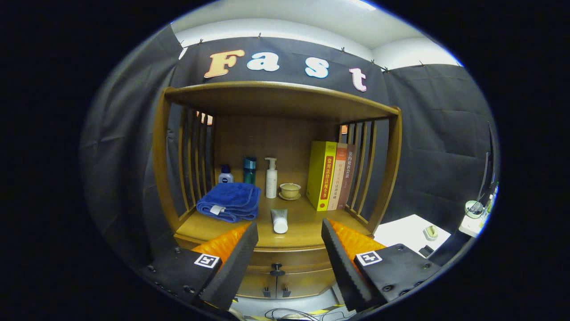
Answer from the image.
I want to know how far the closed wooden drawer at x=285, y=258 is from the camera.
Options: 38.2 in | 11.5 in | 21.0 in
11.5 in
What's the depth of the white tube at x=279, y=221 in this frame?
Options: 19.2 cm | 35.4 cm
35.4 cm
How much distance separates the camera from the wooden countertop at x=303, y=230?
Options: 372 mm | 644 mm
372 mm
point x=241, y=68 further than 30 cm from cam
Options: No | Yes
Yes
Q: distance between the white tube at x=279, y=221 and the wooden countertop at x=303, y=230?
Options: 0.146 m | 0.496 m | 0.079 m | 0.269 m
0.079 m
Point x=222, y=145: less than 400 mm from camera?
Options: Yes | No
No
